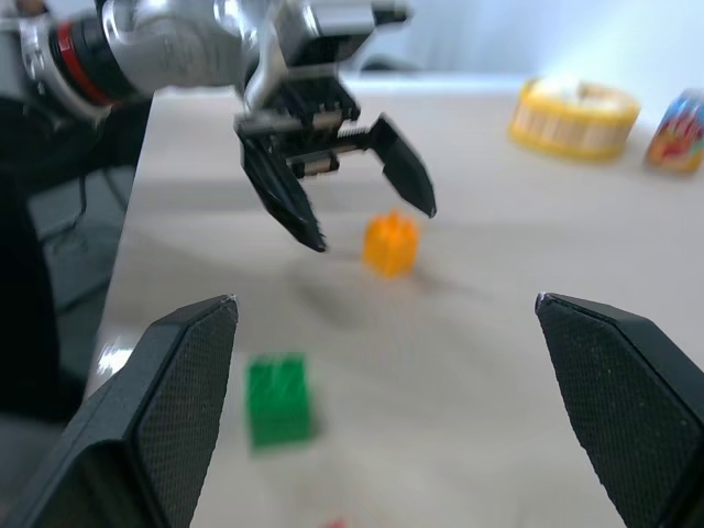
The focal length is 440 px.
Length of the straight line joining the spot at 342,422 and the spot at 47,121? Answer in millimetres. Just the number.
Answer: 303
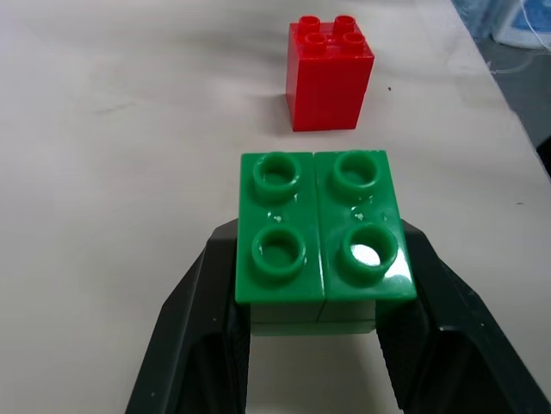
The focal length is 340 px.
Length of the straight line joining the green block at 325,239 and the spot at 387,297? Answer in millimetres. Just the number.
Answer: 16
